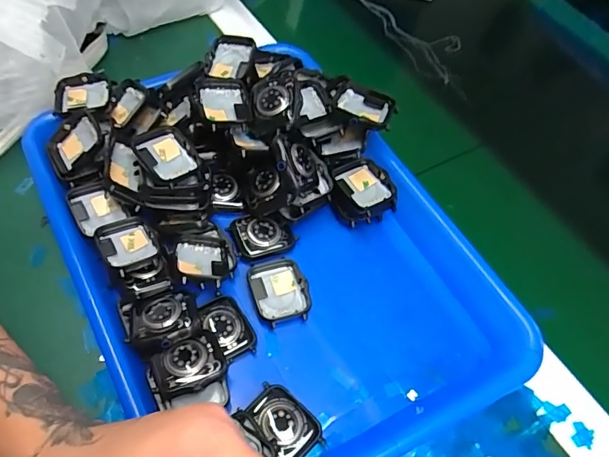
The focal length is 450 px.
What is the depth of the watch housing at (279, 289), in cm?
31.2
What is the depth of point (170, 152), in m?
0.31
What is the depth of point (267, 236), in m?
0.32
